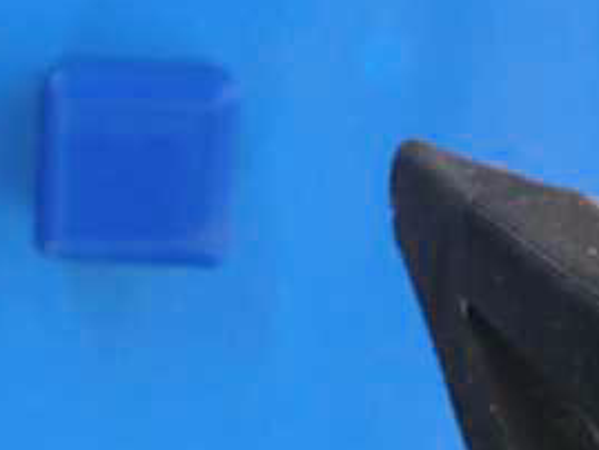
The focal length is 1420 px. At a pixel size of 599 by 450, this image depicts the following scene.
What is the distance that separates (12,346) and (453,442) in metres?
0.108

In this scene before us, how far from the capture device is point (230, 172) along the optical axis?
0.294 m

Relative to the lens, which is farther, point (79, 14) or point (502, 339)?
point (79, 14)

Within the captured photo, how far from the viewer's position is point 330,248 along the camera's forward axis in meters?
0.338

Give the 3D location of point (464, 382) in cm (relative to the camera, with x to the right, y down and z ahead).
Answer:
(1.6, 1.5, 14.5)

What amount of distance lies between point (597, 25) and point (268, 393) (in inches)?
4.54

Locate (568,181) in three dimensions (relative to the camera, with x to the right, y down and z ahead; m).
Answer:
(0.063, -0.010, 0.342)

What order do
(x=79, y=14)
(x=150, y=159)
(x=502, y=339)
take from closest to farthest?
(x=502, y=339), (x=150, y=159), (x=79, y=14)

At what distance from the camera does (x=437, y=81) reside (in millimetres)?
333

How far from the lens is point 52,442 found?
33.9cm

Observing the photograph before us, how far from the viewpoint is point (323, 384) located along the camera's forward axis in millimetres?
345

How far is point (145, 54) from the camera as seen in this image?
32.2 cm

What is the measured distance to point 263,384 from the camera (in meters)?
0.343

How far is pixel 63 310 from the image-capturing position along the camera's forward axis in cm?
33.3

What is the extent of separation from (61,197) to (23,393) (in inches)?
2.73

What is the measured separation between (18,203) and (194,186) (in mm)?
57

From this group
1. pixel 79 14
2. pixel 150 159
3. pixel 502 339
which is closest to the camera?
pixel 502 339

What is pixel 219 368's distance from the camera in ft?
1.118

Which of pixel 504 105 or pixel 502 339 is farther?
pixel 504 105

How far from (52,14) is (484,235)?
0.203 meters

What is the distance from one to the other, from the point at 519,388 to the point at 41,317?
20.9 cm

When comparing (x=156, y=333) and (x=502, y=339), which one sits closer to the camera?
(x=502, y=339)

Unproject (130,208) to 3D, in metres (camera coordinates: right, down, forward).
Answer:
(-0.034, -0.003, 0.289)
